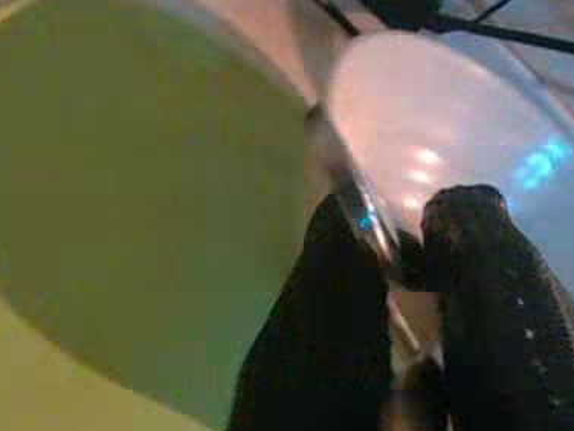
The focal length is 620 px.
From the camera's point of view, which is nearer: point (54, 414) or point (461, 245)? point (461, 245)
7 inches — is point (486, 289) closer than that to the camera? Yes
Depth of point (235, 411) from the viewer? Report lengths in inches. 2.6
